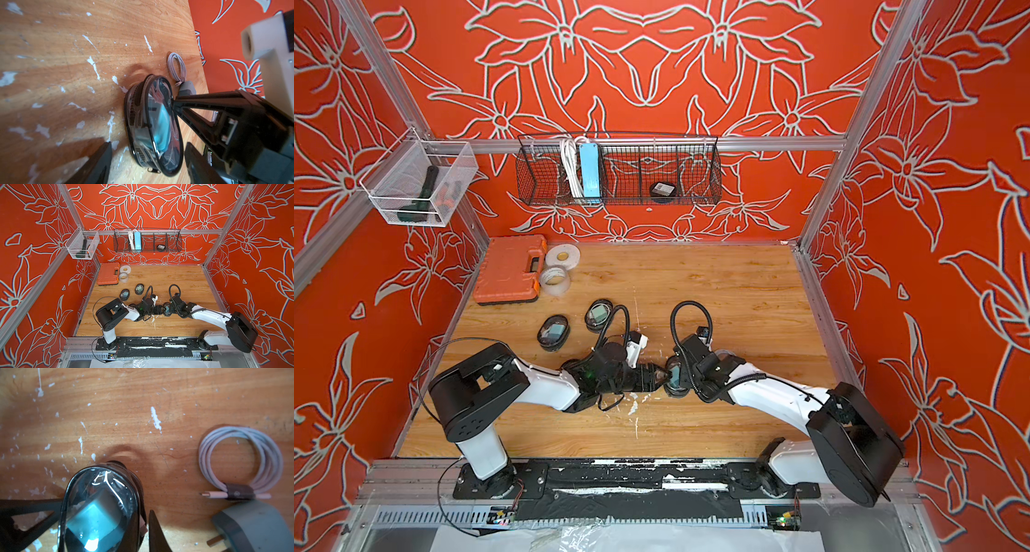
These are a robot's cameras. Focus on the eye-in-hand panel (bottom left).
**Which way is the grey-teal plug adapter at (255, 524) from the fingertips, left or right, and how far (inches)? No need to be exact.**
4 in right.

